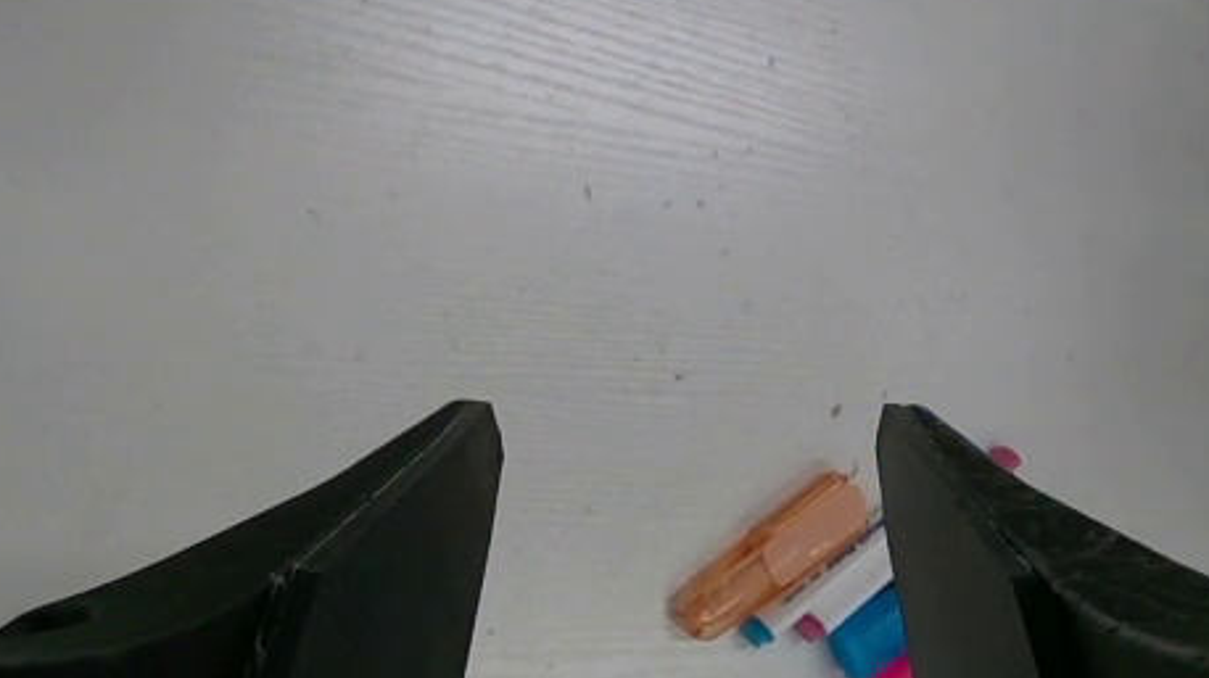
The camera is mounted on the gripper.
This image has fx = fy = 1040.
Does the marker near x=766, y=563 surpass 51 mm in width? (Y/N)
N.
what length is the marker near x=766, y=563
84 mm.
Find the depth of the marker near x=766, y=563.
380 mm.
